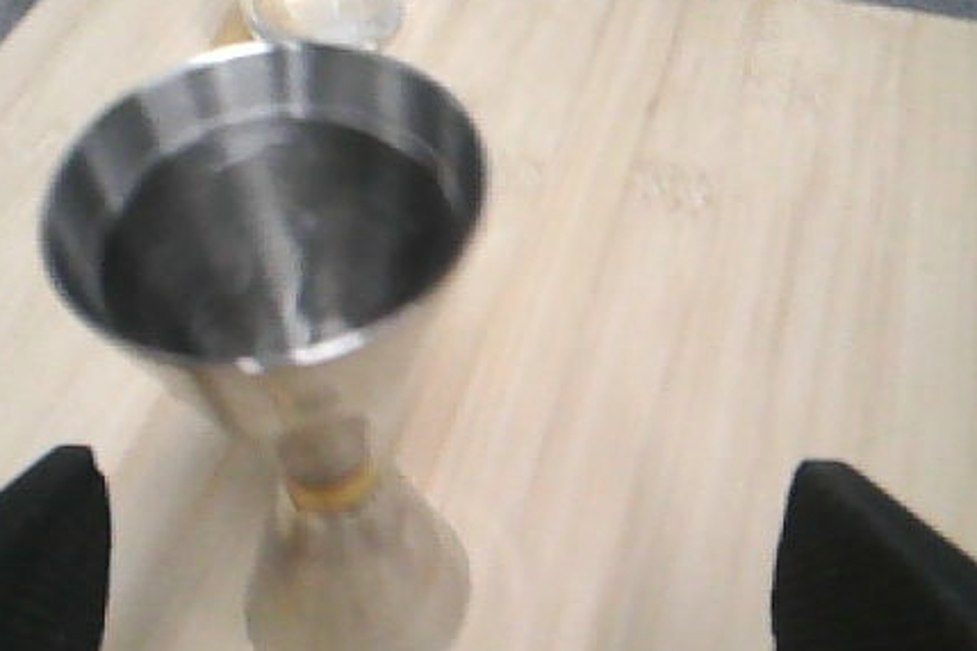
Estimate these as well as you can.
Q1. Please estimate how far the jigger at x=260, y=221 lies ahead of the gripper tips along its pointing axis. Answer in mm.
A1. around 39 mm

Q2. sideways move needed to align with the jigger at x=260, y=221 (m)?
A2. left: 0.024 m

